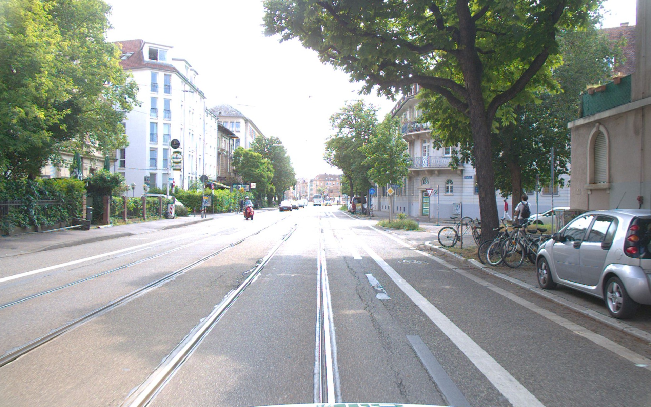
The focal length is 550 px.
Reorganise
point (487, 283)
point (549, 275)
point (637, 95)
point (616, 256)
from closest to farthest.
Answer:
point (616, 256) → point (549, 275) → point (487, 283) → point (637, 95)

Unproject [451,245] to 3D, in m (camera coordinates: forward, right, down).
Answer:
(18.66, 4.13, 1.45)

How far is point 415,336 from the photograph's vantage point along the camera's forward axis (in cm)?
614

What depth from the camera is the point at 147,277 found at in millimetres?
10608

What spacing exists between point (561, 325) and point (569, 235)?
9.34ft

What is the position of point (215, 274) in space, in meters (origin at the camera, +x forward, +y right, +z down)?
(11.20, -2.37, 1.45)

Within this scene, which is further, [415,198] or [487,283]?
[415,198]

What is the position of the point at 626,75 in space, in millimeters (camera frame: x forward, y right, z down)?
(16650, 8987, -3607)

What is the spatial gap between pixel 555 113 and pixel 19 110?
21.6 meters

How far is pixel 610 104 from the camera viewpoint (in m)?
17.4

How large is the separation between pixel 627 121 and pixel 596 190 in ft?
8.74

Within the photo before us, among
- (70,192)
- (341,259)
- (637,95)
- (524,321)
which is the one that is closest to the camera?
(524,321)

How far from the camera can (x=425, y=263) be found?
1431cm

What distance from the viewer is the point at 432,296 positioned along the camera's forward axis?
29.5ft

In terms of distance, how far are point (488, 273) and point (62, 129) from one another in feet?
55.2

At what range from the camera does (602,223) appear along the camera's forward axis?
8699mm

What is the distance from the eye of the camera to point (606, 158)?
57.7 feet

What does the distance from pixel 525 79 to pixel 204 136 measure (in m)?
68.4

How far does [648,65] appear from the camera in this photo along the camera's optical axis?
15288mm

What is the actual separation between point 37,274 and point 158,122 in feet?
176

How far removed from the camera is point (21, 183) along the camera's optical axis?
20.5 meters

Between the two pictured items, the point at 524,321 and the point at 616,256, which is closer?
the point at 524,321

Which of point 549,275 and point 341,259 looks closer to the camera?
point 549,275
